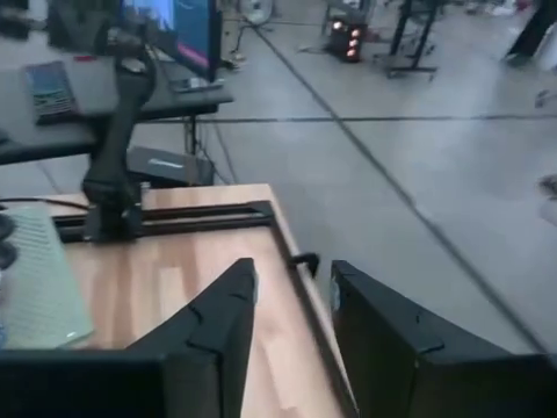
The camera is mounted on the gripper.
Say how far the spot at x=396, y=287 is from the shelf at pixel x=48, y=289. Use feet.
About 6.0ft.

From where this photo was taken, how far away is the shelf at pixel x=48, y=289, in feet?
It's roughly 1.7ft from the lens.

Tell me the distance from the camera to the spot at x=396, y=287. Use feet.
I'd estimate 6.7ft.

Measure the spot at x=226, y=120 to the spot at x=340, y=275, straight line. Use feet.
Roughly 10.8ft.

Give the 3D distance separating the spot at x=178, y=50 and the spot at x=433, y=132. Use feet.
Close to 10.4ft.

